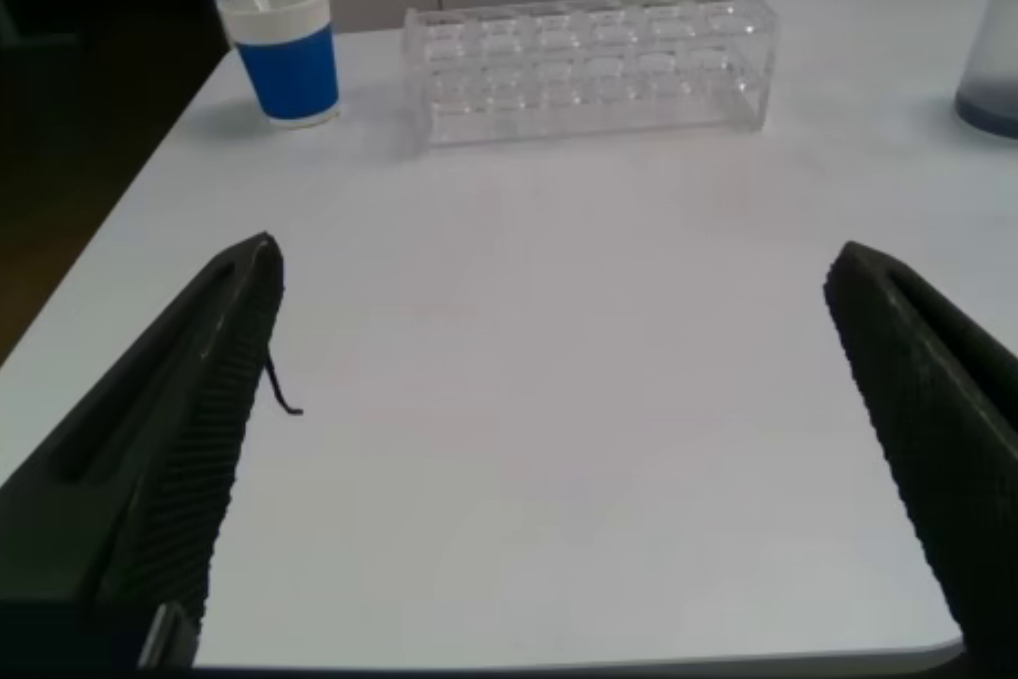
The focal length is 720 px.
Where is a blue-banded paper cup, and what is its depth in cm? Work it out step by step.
Position in the image: (282, 36)
Edge pixels: (242, 56), (332, 48)
Apparent size = sqrt((332 - 242)^2 + (56 - 48)^2) = 90 px
Physical size: about 6.3 cm
Depth = focal length * physical size / apparent size = 720 * 6.3 / 90 = 50.4 cm
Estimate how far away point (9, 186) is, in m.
2.161
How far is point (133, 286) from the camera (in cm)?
40.9
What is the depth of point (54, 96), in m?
2.659
